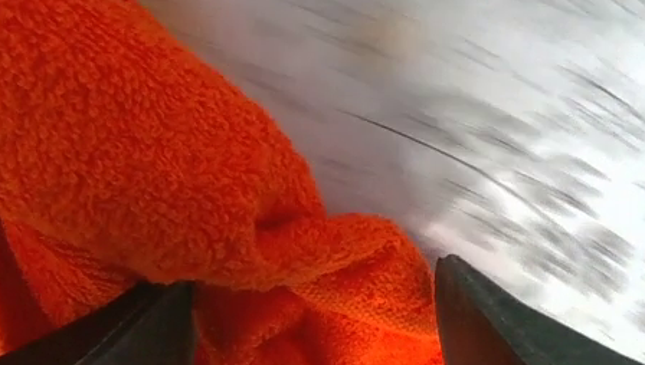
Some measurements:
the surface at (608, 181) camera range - 160 millimetres
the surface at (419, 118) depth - 136 millimetres
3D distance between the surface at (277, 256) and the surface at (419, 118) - 44 millimetres
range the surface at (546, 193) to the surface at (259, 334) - 80 millimetres
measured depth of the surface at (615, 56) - 134 millimetres
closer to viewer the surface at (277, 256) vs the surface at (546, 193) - the surface at (277, 256)
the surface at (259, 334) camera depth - 138 millimetres
